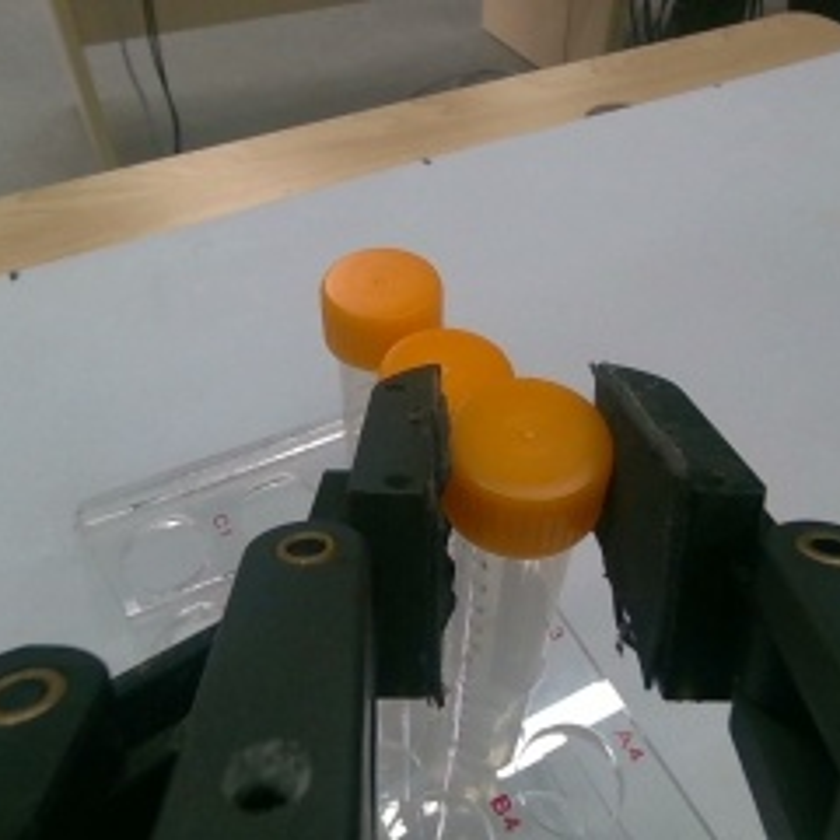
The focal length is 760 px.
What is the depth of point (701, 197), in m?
0.373
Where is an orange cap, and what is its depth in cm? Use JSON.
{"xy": [530, 439], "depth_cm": 9.3}
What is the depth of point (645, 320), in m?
0.309
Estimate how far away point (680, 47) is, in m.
0.541
